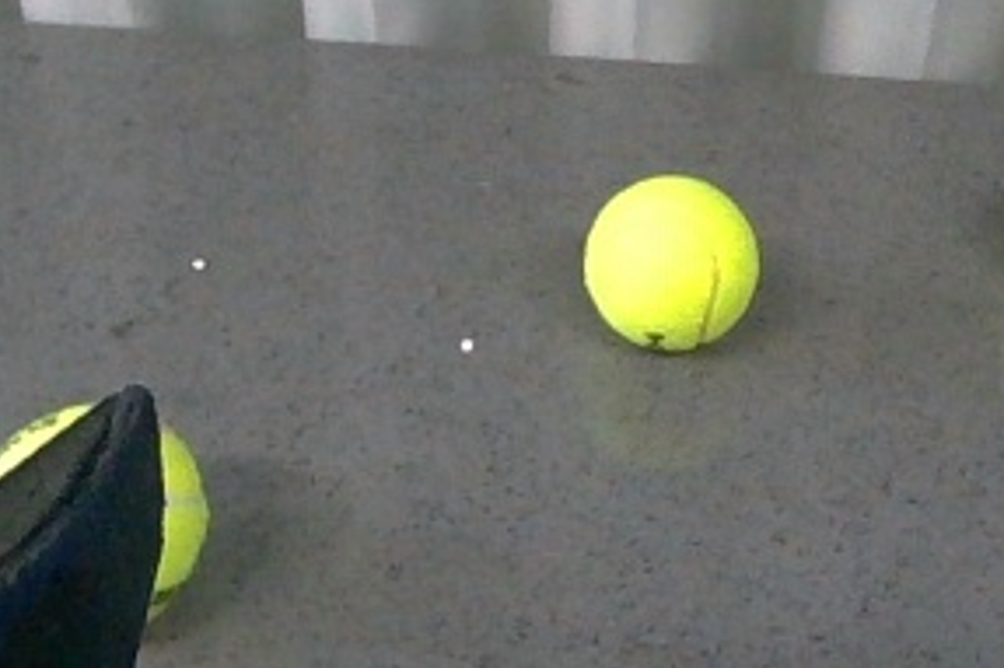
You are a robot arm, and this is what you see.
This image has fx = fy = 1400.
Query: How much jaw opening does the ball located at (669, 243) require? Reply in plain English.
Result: Measured across, the ball located at (669, 243) comes to 0.066m.
